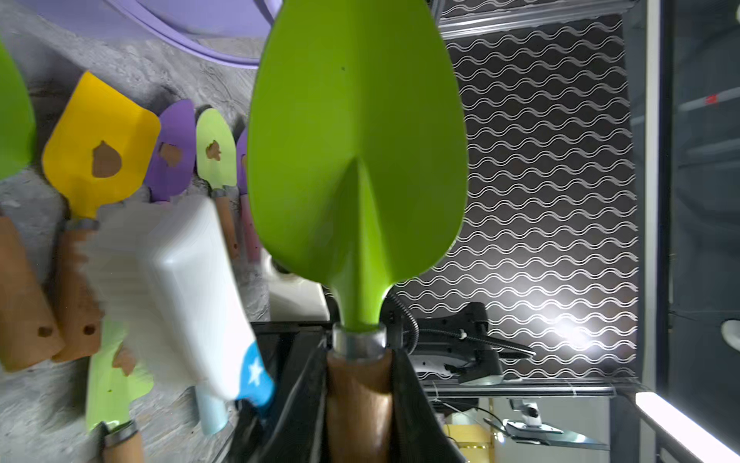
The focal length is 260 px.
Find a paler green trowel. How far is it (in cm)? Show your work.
Pixel: (358, 161)
Endpoints: (256, 230), (458, 230)
Span in the image = 458 - 256 = 202 px
Physical span ≈ 6.8 cm
Depth = focal length * physical span / span in the image = 260 * 6.8 / 202 = 8.8 cm
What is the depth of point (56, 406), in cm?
17.7
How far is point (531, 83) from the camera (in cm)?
73.6
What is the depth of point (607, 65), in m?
0.710
